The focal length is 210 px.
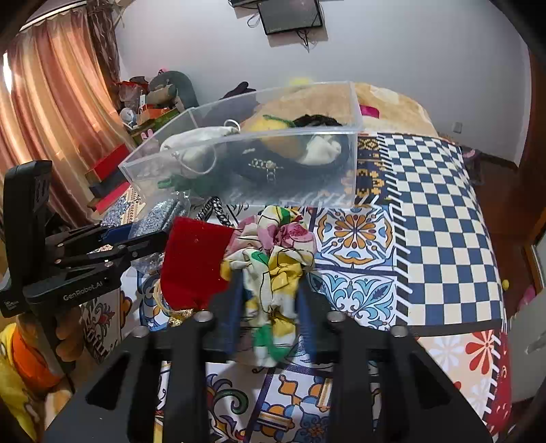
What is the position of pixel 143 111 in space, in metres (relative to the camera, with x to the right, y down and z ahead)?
(-0.979, -0.912, 1.284)

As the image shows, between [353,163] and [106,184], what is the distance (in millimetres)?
1226

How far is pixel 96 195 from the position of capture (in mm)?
939

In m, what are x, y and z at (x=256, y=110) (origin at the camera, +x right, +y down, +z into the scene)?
(-0.014, -0.161, 0.262)

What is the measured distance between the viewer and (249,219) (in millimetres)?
128

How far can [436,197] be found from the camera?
0.478 ft

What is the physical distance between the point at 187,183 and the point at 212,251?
94 mm

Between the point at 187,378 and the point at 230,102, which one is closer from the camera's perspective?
the point at 187,378

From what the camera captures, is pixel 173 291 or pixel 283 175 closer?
pixel 173 291

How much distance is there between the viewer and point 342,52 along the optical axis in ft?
3.271

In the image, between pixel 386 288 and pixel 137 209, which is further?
pixel 137 209

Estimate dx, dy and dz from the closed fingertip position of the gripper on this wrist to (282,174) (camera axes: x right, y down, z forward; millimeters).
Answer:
(11, -75, 27)

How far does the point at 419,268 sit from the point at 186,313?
15.6 centimetres

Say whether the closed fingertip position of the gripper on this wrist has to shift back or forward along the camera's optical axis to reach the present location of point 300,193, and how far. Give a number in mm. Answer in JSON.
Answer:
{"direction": "forward", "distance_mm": 38}

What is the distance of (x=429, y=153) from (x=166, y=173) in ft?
0.973

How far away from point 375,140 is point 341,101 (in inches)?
2.59

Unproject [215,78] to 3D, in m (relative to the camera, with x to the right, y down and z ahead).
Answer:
(-0.419, -1.212, 1.379)

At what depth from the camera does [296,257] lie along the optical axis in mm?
110

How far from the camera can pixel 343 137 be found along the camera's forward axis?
0.116 metres

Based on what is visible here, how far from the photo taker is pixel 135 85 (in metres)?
1.335

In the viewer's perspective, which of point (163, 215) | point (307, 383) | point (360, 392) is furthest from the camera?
point (163, 215)

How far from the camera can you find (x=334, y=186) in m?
0.151

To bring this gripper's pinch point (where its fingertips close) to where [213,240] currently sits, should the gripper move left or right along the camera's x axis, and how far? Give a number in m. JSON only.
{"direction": "left", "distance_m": 0.038}

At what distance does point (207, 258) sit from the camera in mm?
137

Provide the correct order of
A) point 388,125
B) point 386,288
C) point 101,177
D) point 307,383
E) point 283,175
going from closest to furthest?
point 307,383
point 386,288
point 283,175
point 388,125
point 101,177

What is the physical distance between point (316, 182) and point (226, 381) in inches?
5.88

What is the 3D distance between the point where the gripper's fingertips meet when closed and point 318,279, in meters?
0.033
